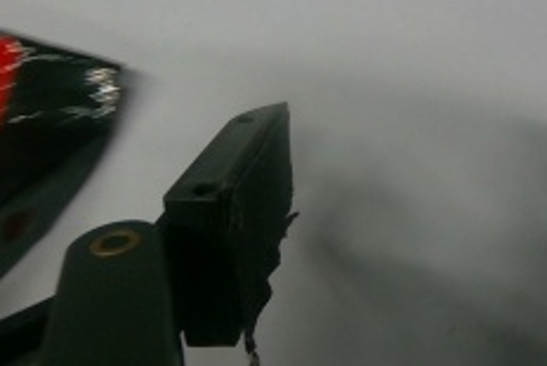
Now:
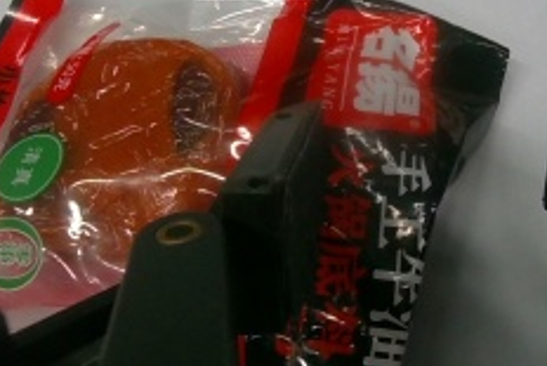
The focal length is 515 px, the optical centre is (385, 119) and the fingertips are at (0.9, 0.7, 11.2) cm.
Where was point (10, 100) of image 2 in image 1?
out of view
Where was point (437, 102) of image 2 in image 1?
out of view
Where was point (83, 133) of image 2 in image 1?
out of view
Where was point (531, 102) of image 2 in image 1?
[158, 125]
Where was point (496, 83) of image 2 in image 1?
[105, 111]
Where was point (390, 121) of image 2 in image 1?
out of view
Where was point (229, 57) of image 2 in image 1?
out of view
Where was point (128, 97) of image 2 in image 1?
out of view
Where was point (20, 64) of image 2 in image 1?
out of view
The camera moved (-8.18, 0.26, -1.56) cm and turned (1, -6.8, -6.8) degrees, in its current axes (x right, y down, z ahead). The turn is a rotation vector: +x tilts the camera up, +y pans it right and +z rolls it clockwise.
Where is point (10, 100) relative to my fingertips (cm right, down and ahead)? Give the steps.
Match in image 1: out of view, so can't triangulate
Depth by eye ≈ 13.9 cm
Right of the camera ≈ -10.3 cm
Down from the camera ≈ -0.5 cm
Offset = (right, down, depth) - fingertips = (-10.3, -0.5, 13.9) - (0.9, 0.7, 11.2) = (-11.2, -1.2, 2.7) cm
Between the fingers? no
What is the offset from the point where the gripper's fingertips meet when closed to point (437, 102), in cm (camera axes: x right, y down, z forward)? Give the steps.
Match in image 1: out of view, so can't triangulate
Depth by eye ≈ 12.8 cm
Right of the camera = (x - centre x) × depth / focal length = (437 - 385) × 12.8 / 515 = 1.3 cm
Down from the camera = (y - centre y) × depth / focal length = (102 - 119) × 12.8 / 515 = -0.4 cm
Offset = (right, down, depth) - fingertips = (1.3, -0.4, 12.8) - (0.9, 0.7, 11.2) = (0.4, -1.1, 1.6) cm
Between the fingers? no
